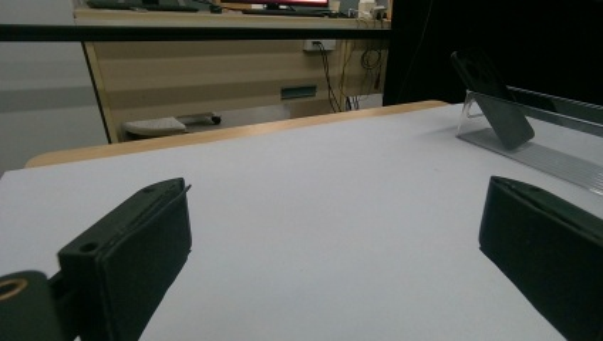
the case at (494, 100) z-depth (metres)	0.42
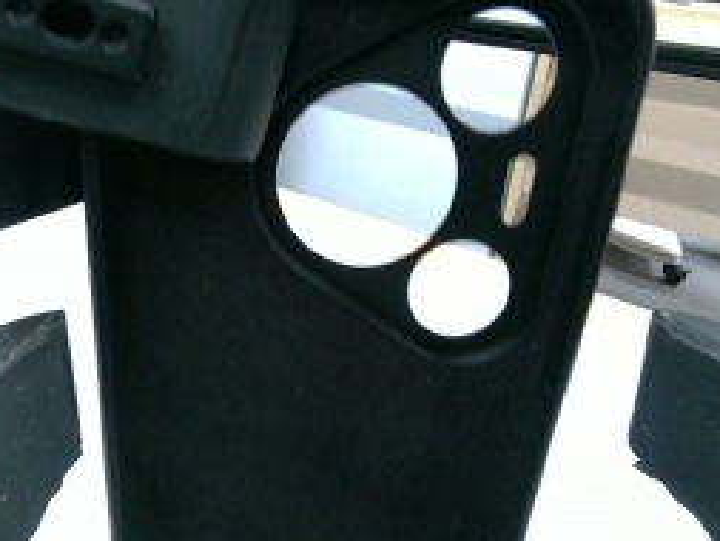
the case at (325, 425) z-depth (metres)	0.09
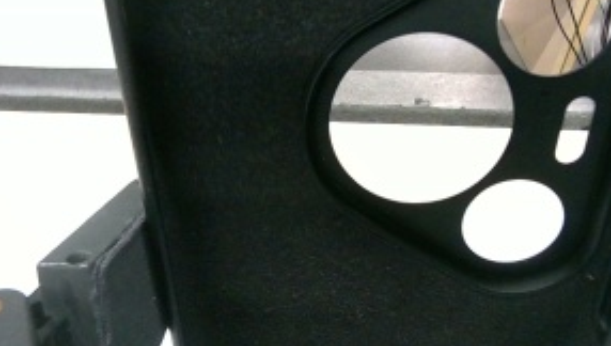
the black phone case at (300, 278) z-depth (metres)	0.08
